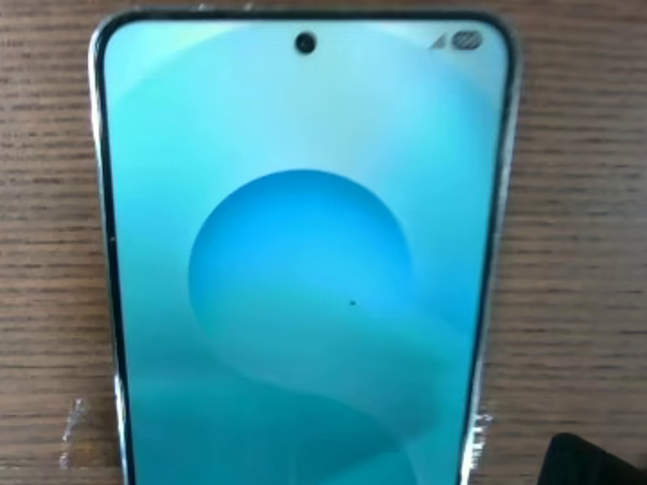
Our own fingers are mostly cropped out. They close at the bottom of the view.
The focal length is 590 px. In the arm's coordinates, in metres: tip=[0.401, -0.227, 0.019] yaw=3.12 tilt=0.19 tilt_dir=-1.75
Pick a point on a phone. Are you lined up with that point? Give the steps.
Phone: at (302, 126)
Where the gripper would land: (254, 411)
Offset right in the image ≈ 0.009 m
Offset up in the image ≈ 0.053 m
Image right, in the arm's axes = (cos(yaw), sin(yaw)) = (cos(3.12), sin(3.12)) = (-1.000, 0.022)
Image up, in the arm's axes = (-sin(yaw), cos(yaw)) = (-0.022, -1.000)
Move = offset right × image right + offset up × image up = 0.009 × (-1.000, 0.022) + 0.053 × (-0.022, -1.000) = (-0.010, -0.053) m
Target = tip + move = (0.401, -0.227) + (-0.010, -0.053) = (0.391, -0.280) m
Distance to move = √((-0.010)² + (-0.053)²) = 0.054 m
Lined up (within 0.02 m)? 0.054 ≥ 0.02, so no
